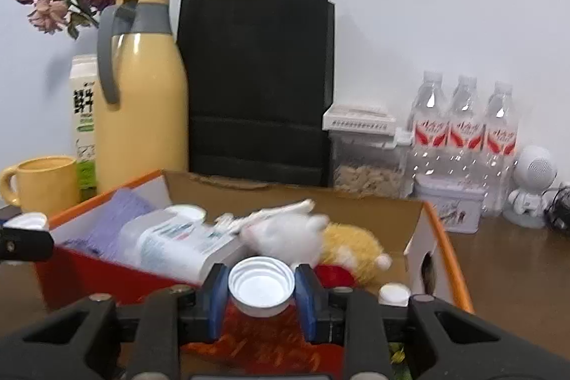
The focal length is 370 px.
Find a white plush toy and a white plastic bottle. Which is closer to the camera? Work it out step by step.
White plush toy: at (290, 238), depth: about 26.5 cm
White plastic bottle: at (465, 134), depth: about 51.9 cm
Compare the depths: 26.5 < 51.9
Answer: white plush toy
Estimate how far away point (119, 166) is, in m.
0.466
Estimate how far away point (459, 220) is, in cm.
47.5
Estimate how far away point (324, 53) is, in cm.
49.0
